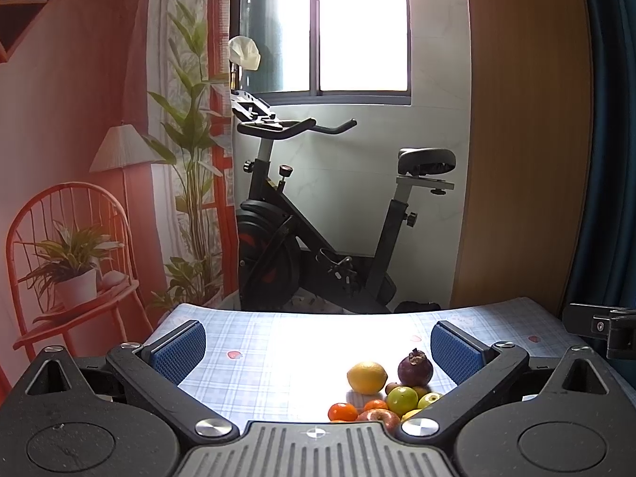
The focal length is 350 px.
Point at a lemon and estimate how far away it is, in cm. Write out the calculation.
Location: (366, 377)
Opposite edges: (347, 378), (387, 378)
Span in the image = 387 - 347 = 40 px
True span ≈ 6.1 cm
Depth = focal length × true span / span in the image = 350 × 6.1 / 40 = 53.4 cm
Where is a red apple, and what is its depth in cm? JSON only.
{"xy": [377, 413], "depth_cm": 41.5}
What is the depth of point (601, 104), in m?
0.566
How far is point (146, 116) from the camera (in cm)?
91.1
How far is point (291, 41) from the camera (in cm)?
158.9
